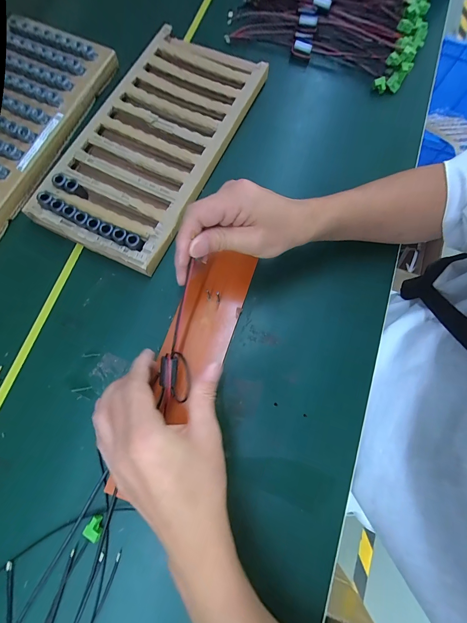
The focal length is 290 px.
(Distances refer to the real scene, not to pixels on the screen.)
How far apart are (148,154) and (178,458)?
15.03 inches

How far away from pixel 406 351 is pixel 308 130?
0.340 meters

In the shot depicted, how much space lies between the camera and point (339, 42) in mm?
462

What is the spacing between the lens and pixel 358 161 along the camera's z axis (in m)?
0.424

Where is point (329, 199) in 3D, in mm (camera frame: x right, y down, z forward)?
(97, -113, 288)

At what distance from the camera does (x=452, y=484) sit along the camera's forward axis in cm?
21.8

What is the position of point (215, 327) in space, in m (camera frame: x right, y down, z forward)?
(-0.021, 0.019, 0.334)

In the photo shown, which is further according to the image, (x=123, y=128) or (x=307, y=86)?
(x=307, y=86)

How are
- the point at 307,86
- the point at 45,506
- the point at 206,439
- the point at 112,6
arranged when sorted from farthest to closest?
1. the point at 112,6
2. the point at 307,86
3. the point at 45,506
4. the point at 206,439

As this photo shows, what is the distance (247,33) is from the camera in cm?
45.8

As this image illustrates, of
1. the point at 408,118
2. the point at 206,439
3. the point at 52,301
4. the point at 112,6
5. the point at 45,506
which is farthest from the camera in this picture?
the point at 112,6

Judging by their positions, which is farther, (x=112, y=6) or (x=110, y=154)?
(x=112, y=6)

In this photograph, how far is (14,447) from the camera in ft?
1.009

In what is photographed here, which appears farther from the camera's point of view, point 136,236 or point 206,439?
point 136,236

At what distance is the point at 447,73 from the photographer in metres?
0.926

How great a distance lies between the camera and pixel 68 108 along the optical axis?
39.9cm

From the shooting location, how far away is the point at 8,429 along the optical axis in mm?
311

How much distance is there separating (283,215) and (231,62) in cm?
34.0

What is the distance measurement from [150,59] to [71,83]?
119mm

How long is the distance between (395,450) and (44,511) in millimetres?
373

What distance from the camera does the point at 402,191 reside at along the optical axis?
12.15 inches

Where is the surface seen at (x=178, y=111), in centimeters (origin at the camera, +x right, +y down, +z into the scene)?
(-7.7, -28.0, 39.9)

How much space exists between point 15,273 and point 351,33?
0.624 meters
